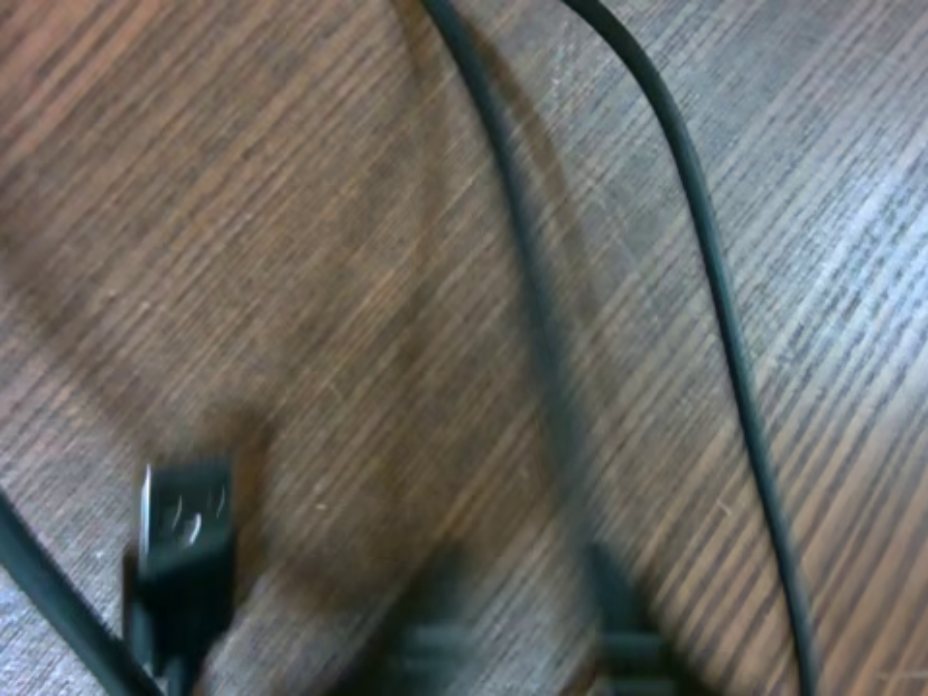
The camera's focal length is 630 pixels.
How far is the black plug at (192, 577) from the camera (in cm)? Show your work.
Actual span ~ 1.6 cm
Endpoints: (124, 577), (232, 577)
Span in pixels = 232 - 124 = 108 px
Distance = focal length * actual span / span in pixels = 630 * 1.6 / 108 = 9.3 cm
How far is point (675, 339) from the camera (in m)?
0.122
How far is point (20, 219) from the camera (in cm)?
9.4
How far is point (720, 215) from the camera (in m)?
0.124
